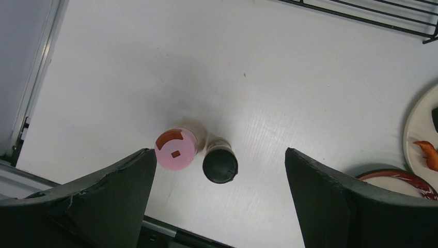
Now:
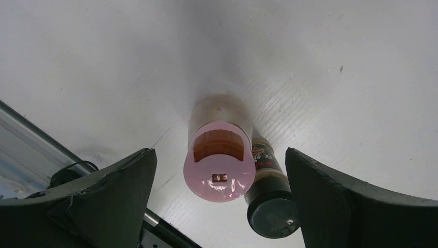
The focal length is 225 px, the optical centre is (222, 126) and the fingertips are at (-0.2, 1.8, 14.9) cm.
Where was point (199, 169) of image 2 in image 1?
[163, 153]
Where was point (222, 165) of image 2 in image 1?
[174, 145]
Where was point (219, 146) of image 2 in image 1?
[169, 136]
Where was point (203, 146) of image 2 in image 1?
[160, 140]
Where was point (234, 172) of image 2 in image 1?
[182, 148]
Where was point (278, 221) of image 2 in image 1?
[222, 169]
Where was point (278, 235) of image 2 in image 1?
[226, 178]
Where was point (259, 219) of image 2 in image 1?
[210, 171]
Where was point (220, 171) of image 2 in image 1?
[174, 150]
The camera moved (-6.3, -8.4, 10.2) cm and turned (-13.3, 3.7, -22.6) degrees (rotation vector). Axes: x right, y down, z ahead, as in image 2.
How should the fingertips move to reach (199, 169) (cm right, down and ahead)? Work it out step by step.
In image 1: (163, 153)
Lens distortion: small
Corrected for the turn = (163, 153) rotated by (13.3, -3.7, 22.6) degrees = (151, 73)
Disparity in y = 73 - 169 = -96 px
Pixels from centre = 73 - 126 = -53 px
Depth = (focal length · move down - pixels from centre · move ahead) / disparity = (225 · (-8.4) - (-53) · 10.2) / (-96) = (-1890 - (-540.6)) / (-96) = -1349.4 / (-96) = 14.1 cm
Right of the camera = (x - centre x) · depth / focal length = (199 - 222) · 14.1 / 225 = -1.4 cm
Down from the camera = (y - centre y) · depth / focal length = (169 - 126) · 14.1 / 225 = 2.7 cm
Offset = (right, down, depth) - fingertips = (-1.4, 2.7, 14.1) - (-0.2, 1.8, 14.9) = (-1.2, 0.9, -0.8) cm
Would closing now pinch that exact spot? yes
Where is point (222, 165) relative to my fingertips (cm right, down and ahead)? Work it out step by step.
In image 1: (174, 145)
Lens distortion: small
Corrected for the turn = (174, 145) rotated by (13.3, -3.7, 22.6) degrees = (165, 70)
Disparity in y = 70 - 165 = -95 px
Pixels from centre = 70 - 126 = -56 px
Depth = (focal length · move down - pixels from centre · move ahead) / disparity = (225 · (-8.4) - (-56) · 10.2) / (-95) = (-1890 - (-571.2)) / (-95) = -1318.8 / (-95) = 13.9 cm
Right of the camera = (x - centre x) · depth / focal length = (222 - 222) · 13.9 / 225 = 0.0 cm
Down from the camera = (y - centre y) · depth / focal length = (165 - 126) · 13.9 / 225 = 2.4 cm
Offset = (right, down, depth) - fingertips = (0.0, 2.4, 13.9) - (-0.2, 1.8, 14.9) = (0.2, 0.6, -1.0) cm
Would closing now pinch that exact spot? yes
